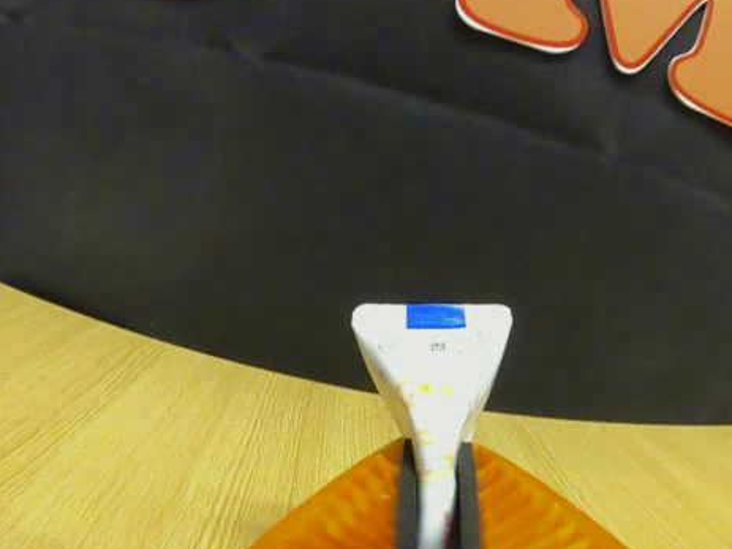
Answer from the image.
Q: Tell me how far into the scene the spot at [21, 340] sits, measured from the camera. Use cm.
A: 44.7 centimeters
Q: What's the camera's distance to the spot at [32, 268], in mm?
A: 545 millimeters
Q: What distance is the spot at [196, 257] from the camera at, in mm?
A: 520 millimeters
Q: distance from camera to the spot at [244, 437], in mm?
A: 421 millimeters
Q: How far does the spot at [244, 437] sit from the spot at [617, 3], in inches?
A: 23.1 inches
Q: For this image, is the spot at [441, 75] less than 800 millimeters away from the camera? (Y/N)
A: Y
